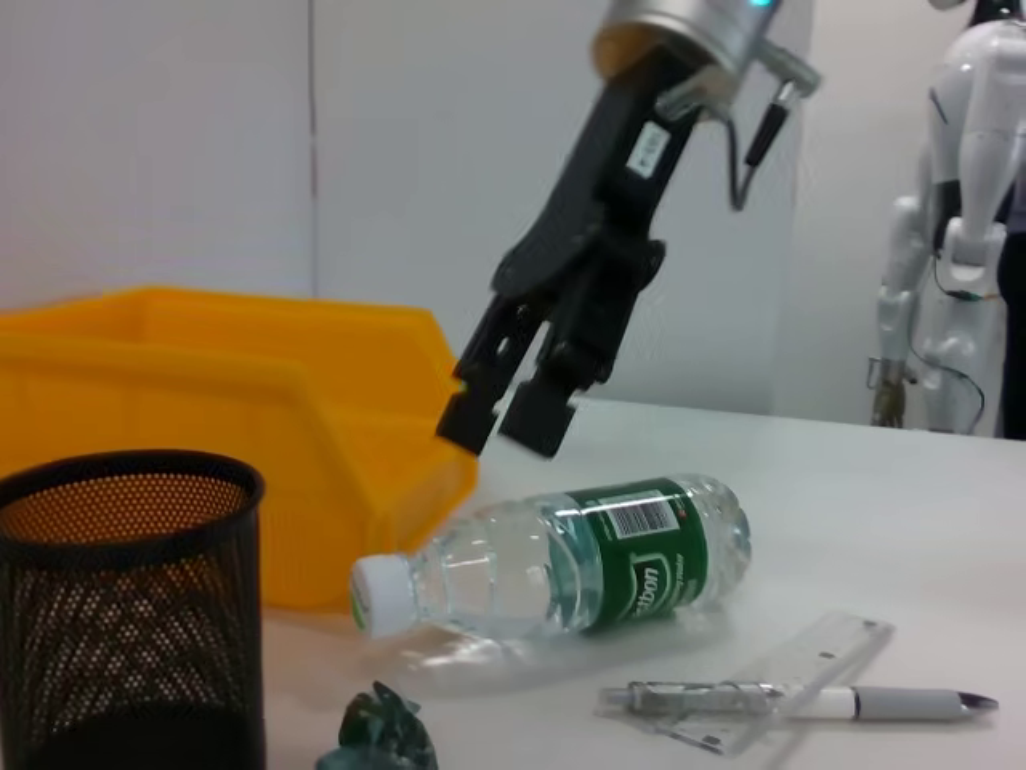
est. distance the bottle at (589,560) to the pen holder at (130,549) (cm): 20
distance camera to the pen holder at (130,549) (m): 0.26
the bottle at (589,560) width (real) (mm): 57
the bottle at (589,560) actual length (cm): 18
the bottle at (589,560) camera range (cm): 40
